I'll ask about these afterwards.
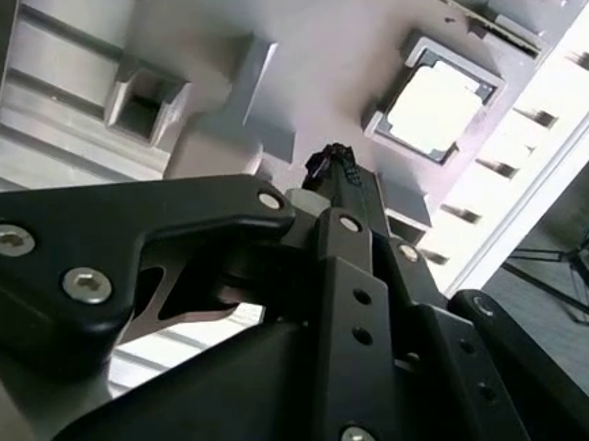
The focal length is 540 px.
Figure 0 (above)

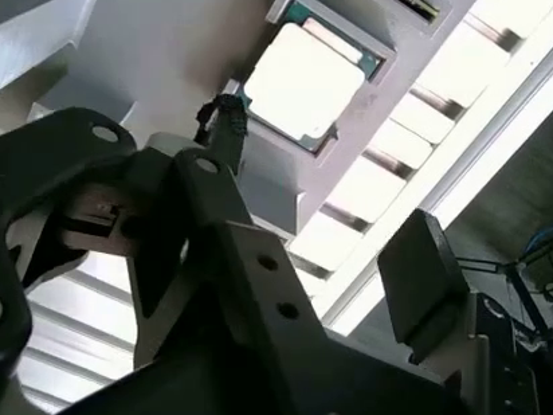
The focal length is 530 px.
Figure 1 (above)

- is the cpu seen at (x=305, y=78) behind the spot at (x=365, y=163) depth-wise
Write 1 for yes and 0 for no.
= 0
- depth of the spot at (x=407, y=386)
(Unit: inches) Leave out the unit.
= 3.4
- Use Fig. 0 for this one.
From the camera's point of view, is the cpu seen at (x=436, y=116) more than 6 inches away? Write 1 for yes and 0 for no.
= 1
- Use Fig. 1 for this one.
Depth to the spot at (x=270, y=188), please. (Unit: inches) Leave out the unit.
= 10.6
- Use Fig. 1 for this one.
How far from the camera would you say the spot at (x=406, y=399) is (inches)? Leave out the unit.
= 3.3
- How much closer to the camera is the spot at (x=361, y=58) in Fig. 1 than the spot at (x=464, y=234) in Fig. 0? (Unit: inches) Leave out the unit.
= 5.6
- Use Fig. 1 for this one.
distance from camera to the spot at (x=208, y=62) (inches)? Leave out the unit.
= 9.7
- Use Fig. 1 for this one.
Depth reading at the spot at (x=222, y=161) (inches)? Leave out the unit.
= 4.7
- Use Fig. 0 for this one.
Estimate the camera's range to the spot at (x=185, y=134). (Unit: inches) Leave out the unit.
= 7.3
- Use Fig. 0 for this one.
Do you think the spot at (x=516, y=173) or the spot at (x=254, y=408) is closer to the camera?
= spot at (x=254, y=408)
